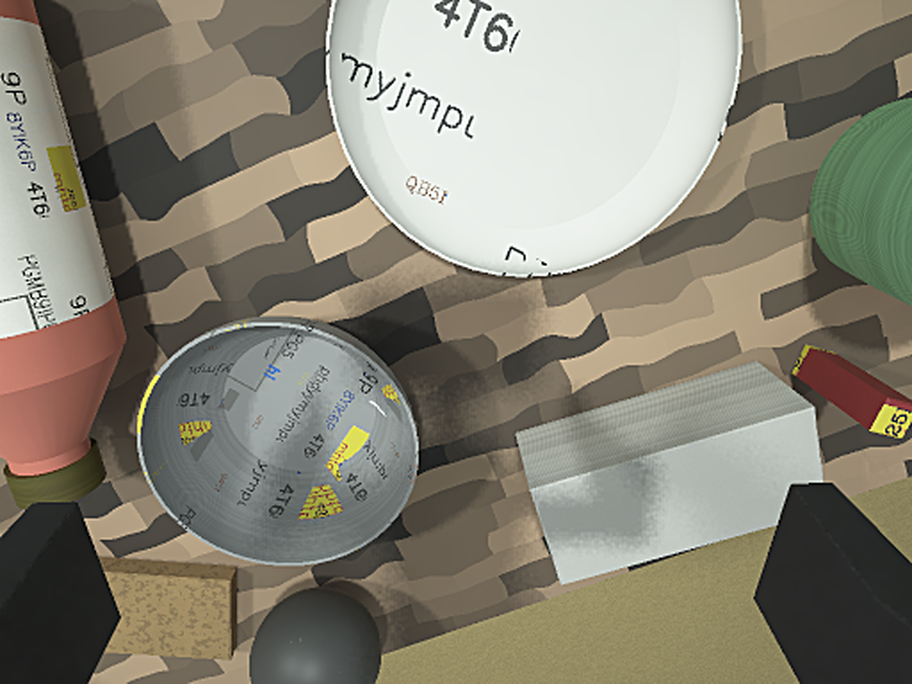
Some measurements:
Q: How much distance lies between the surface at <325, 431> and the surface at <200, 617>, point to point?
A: 11.0 cm
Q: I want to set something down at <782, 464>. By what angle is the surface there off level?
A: 0°
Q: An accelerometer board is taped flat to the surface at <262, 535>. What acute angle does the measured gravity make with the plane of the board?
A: 16°
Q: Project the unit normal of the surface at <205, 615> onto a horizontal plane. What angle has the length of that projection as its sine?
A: 0°
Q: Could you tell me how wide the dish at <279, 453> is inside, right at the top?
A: 9.8 cm
